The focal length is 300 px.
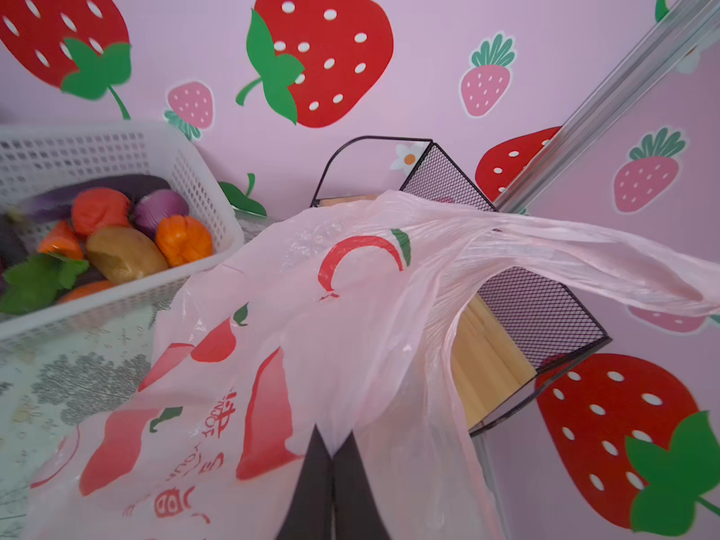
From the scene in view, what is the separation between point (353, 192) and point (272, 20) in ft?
0.88

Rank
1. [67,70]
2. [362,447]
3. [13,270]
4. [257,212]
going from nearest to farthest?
1. [362,447]
2. [13,270]
3. [67,70]
4. [257,212]

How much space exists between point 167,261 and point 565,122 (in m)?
0.60

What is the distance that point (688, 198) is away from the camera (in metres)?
0.37

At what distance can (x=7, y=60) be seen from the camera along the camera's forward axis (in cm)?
35.7

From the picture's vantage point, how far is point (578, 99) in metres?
0.46

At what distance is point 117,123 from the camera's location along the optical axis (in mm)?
392

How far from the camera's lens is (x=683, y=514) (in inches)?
12.92

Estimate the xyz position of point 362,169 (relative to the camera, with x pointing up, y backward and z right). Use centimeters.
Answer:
(16.3, -52.2, 0.2)

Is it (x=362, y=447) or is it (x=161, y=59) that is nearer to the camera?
(x=362, y=447)

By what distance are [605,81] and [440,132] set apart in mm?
217

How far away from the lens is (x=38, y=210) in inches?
13.79

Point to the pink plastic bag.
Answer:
(327,327)

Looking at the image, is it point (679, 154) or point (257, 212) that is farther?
point (257, 212)

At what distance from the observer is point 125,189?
406 millimetres

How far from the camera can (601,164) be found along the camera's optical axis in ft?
1.53

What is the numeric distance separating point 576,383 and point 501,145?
34.2 centimetres

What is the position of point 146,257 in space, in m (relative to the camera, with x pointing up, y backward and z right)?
(0.014, -0.334, -0.251)
